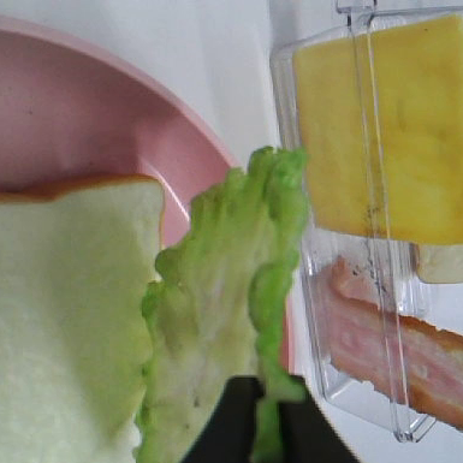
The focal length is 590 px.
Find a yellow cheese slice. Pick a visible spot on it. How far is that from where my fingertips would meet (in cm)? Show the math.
Where the fingertips would meet: at (261, 418), depth: about 12.1 cm
Yellow cheese slice: at (427, 171), depth: about 22.1 cm
Ahead = object depth - fingertip depth = 22.1 - 12.1 = 10.0 cm
Right of the fingertips: about 6.2 cm
Down from the fingertips: about -6.5 cm
Straight-line distance = sqrt(ahead^2 + right^2 + down^2) = sqrt(10.0^2 + 6.2^2 + (-6.5)^2) = 13.4 cm
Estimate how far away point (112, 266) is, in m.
0.166
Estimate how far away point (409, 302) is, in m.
0.363
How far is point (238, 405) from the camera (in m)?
0.102
